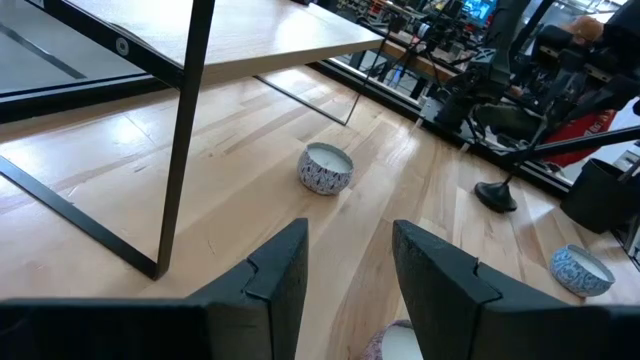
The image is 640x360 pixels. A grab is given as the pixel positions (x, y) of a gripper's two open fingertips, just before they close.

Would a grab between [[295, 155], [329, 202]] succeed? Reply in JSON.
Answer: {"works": true}

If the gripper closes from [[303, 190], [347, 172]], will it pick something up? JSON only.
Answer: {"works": true}

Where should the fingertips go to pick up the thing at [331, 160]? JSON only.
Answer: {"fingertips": [[288, 161], [354, 192]]}

